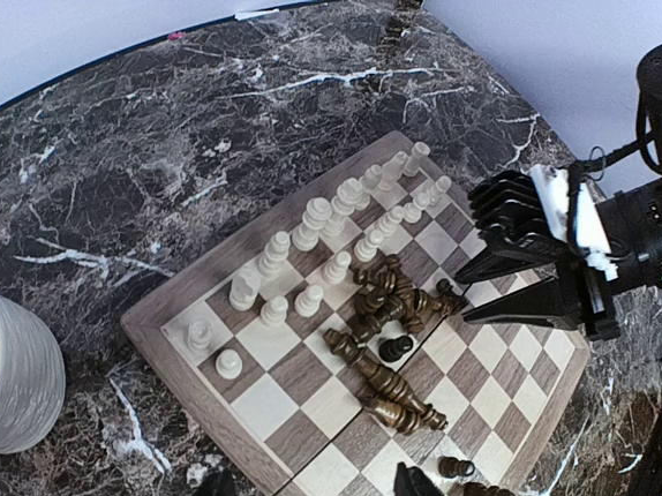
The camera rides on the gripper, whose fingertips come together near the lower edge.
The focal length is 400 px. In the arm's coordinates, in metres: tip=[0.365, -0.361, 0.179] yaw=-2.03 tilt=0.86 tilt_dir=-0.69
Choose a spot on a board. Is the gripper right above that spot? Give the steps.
Board: at (288, 420)
Where the gripper would land: (253, 462)
Error right in the picture ≈ 0.022 m
Error up in the picture ≈ 0.026 m
Picture right, in the arm's axes = (cos(yaw), sin(yaw)) = (cos(-2.03), sin(-2.03)) = (-0.443, -0.896)
Picture up, in the arm's axes = (-sin(yaw), cos(yaw)) = (0.896, -0.443)
Move = error right × picture right + error up × picture up = 0.022 × (-0.443, -0.896) + 0.026 × (0.896, -0.443) = (0.014, -0.031) m
Target = tip + move = (0.365, -0.361) + (0.014, -0.031) = (0.379, -0.392) m
Distance to move = √(0.014² + (-0.031)²) = 0.034 m
Lined up (within 0.02 m)? 0.034 ≥ 0.02, so no
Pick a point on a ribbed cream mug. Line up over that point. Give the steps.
Ribbed cream mug: at (5, 358)
Where the gripper would land: (253, 462)
Error right in the picture ≈ -0.131 m
Error up in the picture ≈ 0.039 m
Picture right, in the arm's axes = (cos(yaw), sin(yaw)) = (cos(-2.03), sin(-2.03)) = (-0.443, -0.896)
Picture up, in the arm's axes = (-sin(yaw), cos(yaw)) = (0.896, -0.443)
Move = error right × picture right + error up × picture up = -0.131 × (-0.443, -0.896) + 0.039 × (0.896, -0.443) = (0.093, 0.100) m
Target = tip + move = (0.365, -0.361) + (0.093, 0.100) = (0.458, -0.261) m
Distance to move = √(0.093² + 0.100²) = 0.137 m
Lined up already (within 0.02 m)? 0.137 ≥ 0.02, so no
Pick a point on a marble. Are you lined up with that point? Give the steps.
Marble: at (99, 183)
Where the gripper would land: (253, 462)
Error right in the picture ≈ -0.131 m
Error up in the picture ≈ 0.196 m
Picture right, in the arm's axes = (cos(yaw), sin(yaw)) = (cos(-2.03), sin(-2.03)) = (-0.443, -0.896)
Picture up, in the arm's axes = (-sin(yaw), cos(yaw)) = (0.896, -0.443)
Move = error right × picture right + error up × picture up = -0.131 × (-0.443, -0.896) + 0.196 × (0.896, -0.443) = (0.234, 0.031) m
Target = tip + move = (0.365, -0.361) + (0.234, 0.031) = (0.599, -0.330) m
Distance to move = √(0.234² + 0.031²) = 0.236 m
Lined up (within 0.02 m)? 0.236 ≥ 0.02, so no
